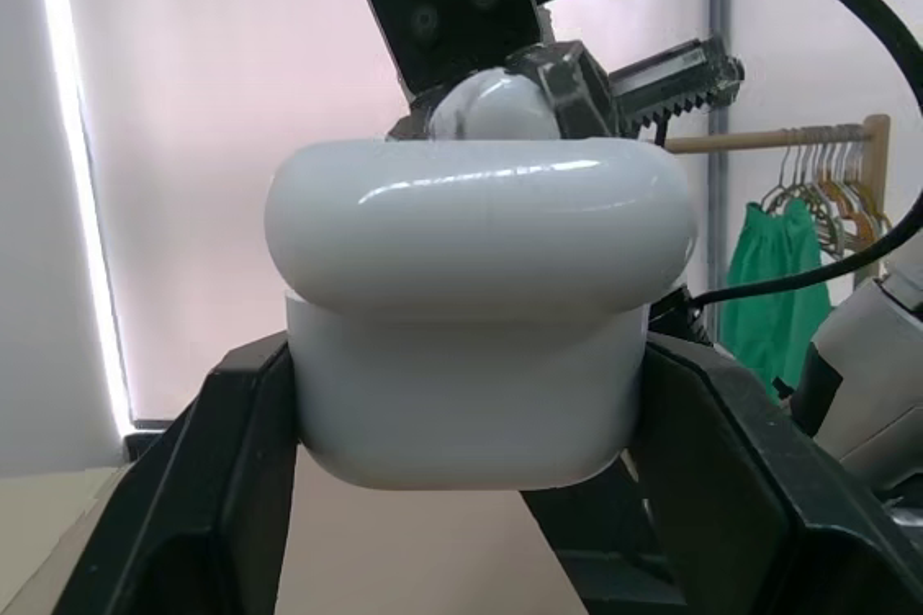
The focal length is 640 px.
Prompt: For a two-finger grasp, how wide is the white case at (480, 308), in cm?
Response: 4.8

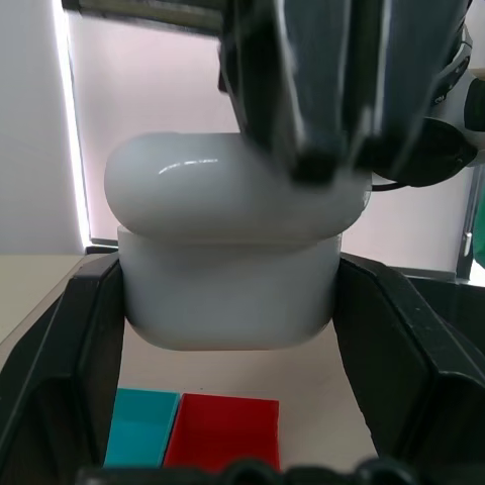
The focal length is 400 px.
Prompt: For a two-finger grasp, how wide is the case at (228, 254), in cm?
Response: 4.8

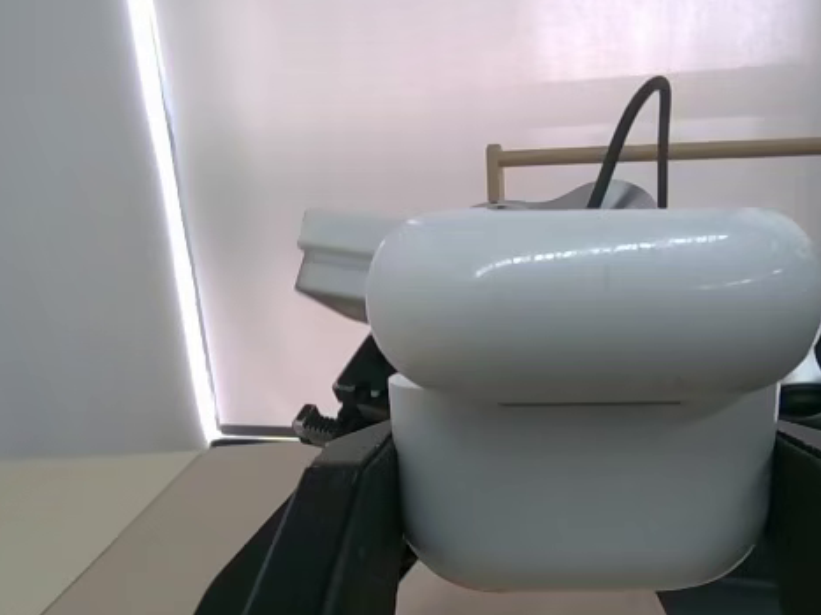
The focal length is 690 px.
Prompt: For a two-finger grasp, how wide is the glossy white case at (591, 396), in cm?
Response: 4.8

